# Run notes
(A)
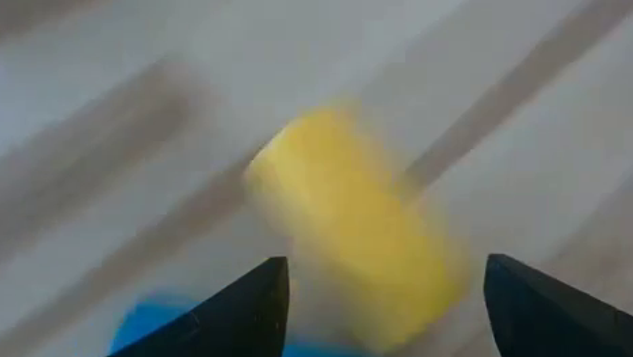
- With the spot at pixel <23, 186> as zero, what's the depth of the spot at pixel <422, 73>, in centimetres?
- 2.1 cm
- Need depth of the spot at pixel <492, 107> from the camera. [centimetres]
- 15.6 cm
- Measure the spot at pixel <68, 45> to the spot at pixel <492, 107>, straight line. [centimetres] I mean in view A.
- 14.7 cm
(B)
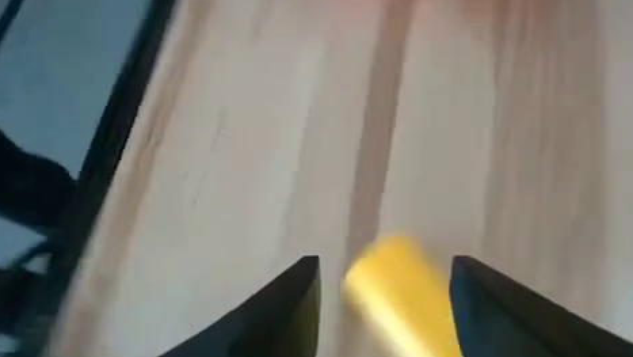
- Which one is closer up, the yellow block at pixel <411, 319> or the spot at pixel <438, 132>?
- The yellow block at pixel <411, 319>
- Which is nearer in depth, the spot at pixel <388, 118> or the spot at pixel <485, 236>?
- The spot at pixel <485, 236>
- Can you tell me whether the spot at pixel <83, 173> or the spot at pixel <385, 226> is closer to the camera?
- The spot at pixel <385, 226>
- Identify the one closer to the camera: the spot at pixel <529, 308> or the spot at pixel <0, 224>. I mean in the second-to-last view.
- The spot at pixel <529, 308>
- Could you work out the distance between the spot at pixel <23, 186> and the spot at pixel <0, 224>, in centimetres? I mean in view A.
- 1.2 cm
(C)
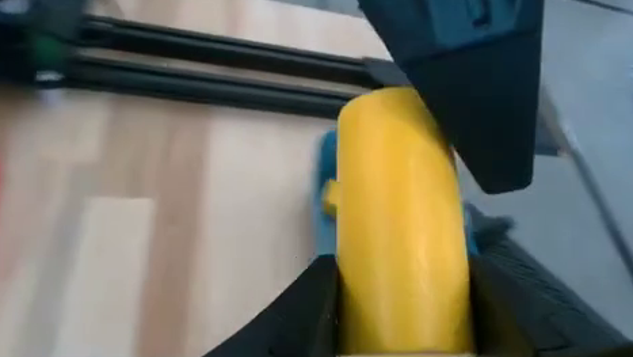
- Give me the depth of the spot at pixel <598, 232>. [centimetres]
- 169.8 cm
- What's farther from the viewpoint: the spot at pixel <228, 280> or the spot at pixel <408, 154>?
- The spot at pixel <228, 280>
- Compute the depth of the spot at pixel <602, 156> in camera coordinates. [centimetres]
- 202.7 cm
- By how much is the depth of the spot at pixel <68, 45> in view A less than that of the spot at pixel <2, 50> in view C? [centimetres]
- 20.3 cm
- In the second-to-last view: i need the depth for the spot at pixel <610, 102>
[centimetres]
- 19.0 cm
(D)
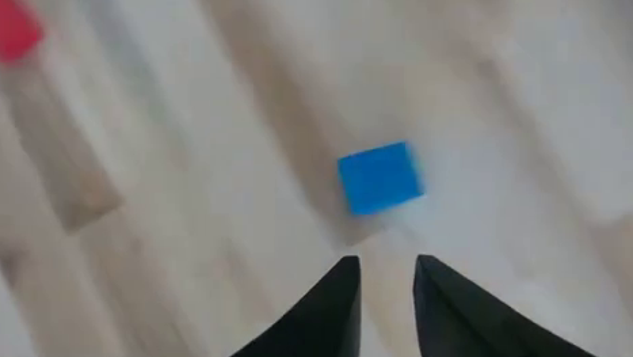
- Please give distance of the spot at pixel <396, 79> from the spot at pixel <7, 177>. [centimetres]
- 22.9 cm
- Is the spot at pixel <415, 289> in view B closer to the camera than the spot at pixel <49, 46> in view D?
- Yes
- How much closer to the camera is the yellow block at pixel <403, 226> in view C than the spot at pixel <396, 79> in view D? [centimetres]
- 15.4 cm
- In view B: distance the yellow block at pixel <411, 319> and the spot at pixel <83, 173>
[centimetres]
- 18.1 cm
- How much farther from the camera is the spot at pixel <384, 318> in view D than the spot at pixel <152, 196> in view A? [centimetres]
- 9.2 cm
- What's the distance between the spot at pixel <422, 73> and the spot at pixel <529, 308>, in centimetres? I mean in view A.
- 10.1 cm
